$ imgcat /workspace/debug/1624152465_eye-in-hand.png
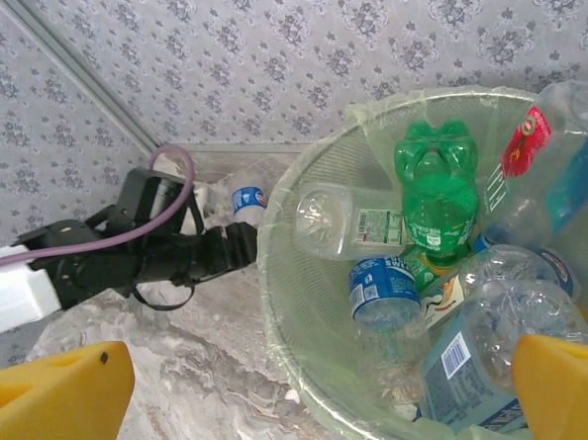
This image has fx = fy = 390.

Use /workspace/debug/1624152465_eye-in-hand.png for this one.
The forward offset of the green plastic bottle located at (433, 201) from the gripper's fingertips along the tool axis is twenty centimetres.
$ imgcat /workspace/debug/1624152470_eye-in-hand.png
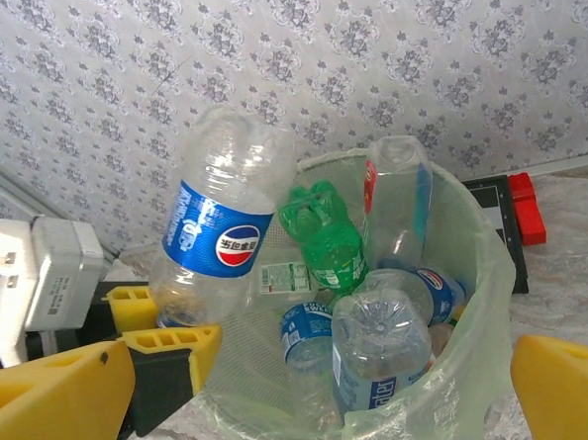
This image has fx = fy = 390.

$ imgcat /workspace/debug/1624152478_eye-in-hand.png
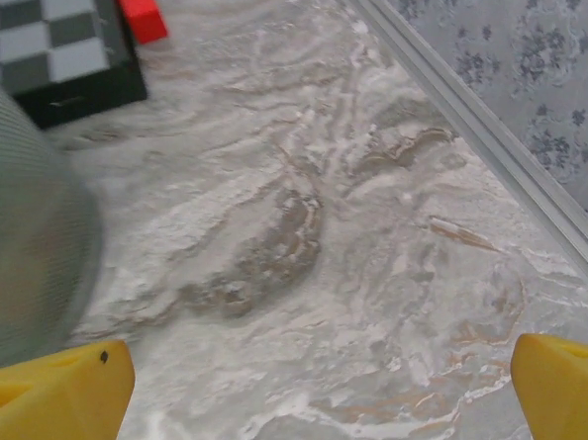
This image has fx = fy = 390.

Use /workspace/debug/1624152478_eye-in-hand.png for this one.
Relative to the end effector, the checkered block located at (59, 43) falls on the left.
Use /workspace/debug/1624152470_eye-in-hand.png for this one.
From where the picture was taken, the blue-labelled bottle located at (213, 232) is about twenty-one centimetres away.
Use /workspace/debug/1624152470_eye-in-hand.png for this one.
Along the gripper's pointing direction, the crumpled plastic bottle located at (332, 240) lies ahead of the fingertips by twenty-four centimetres.
